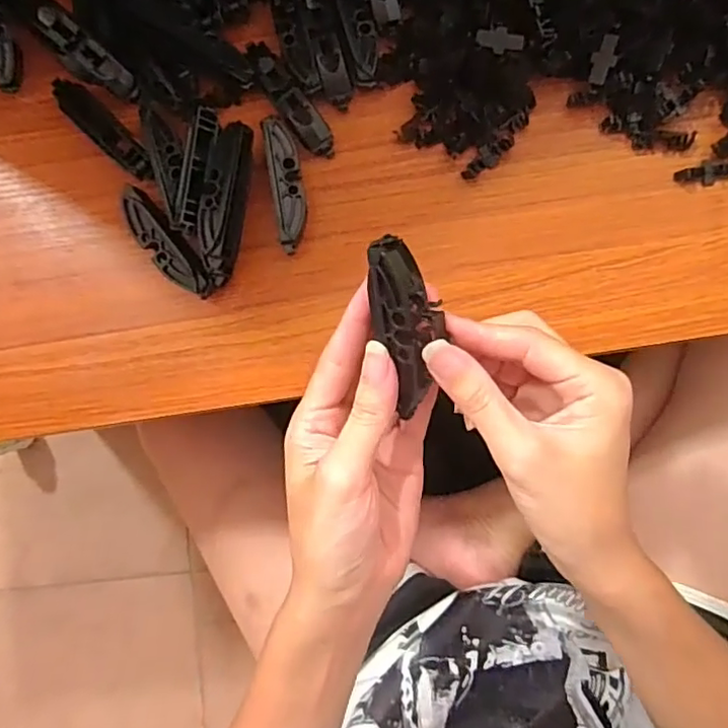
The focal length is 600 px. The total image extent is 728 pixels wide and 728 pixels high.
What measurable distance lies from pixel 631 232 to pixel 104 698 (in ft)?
3.76

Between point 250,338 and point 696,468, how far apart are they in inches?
13.43

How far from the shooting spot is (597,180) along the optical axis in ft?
1.08

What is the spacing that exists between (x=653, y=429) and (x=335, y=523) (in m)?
0.34

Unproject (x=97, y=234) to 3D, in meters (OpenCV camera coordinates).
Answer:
(-0.163, -0.081, 0.377)

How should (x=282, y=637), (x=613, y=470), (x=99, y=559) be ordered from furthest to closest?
(x=99, y=559) → (x=282, y=637) → (x=613, y=470)

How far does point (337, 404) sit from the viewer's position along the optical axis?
25.7cm

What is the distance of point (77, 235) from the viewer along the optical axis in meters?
0.38

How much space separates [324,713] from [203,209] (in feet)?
0.85

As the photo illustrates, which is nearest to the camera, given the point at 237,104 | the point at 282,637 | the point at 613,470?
the point at 613,470

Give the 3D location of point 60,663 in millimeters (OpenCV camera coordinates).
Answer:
(-498, 491, 1068)

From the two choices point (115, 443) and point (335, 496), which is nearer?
point (335, 496)

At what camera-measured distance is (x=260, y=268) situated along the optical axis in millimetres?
360

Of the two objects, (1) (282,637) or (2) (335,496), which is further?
(1) (282,637)

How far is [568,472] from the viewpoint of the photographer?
0.23 metres

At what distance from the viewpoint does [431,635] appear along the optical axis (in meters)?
0.48

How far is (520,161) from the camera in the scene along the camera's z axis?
337 millimetres

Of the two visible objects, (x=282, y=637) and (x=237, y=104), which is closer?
(x=282, y=637)

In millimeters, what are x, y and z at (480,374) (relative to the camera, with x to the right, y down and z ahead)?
(46, 4, 233)

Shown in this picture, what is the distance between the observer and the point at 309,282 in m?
0.36

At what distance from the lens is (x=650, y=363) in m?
0.48

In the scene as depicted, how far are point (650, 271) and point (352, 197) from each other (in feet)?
0.58

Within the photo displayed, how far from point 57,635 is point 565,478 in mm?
1089
